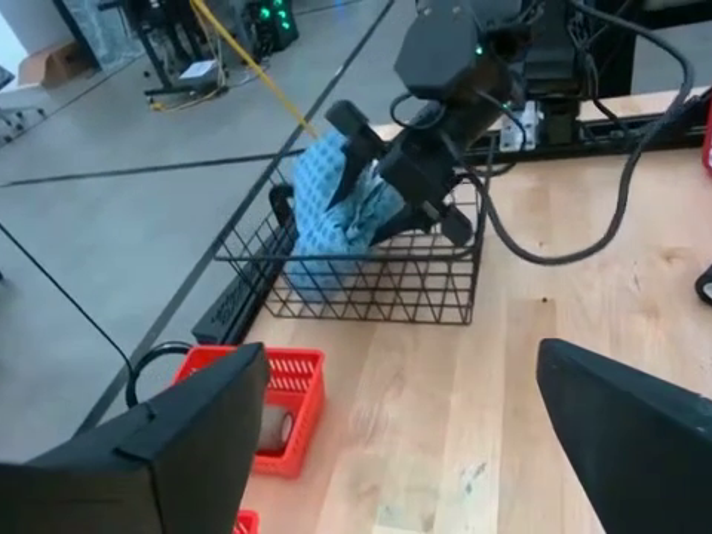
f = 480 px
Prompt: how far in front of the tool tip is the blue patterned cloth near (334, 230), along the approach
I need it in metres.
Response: Close to 0.388 m.

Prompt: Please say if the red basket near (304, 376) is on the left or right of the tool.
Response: Left, judging by the image.

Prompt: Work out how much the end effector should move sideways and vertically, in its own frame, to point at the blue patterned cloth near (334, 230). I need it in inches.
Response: Move 1.5 in to the left and 2.9 in down.

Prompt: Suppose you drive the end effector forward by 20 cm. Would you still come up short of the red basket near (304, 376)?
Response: Yes

